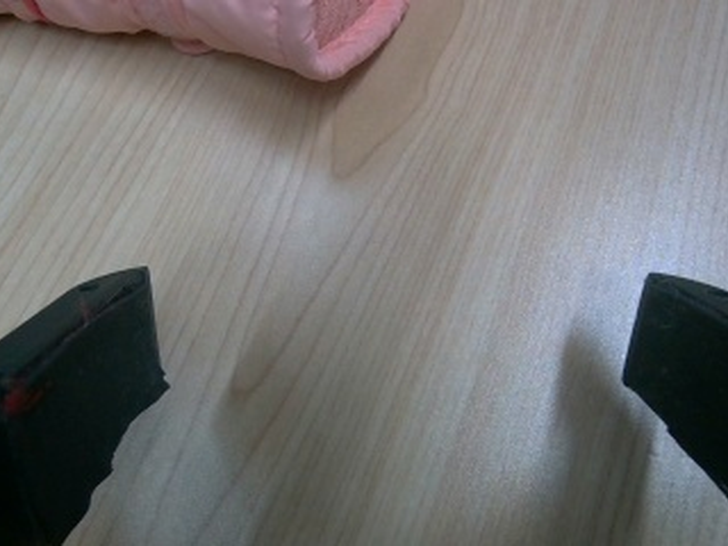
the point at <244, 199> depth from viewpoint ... 12.8 cm.
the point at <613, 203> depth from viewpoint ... 11.8 cm.
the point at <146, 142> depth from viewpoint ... 13.8 cm.
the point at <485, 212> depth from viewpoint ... 12.1 cm.
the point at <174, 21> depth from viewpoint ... 13.2 cm.
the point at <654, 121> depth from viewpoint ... 12.5 cm.
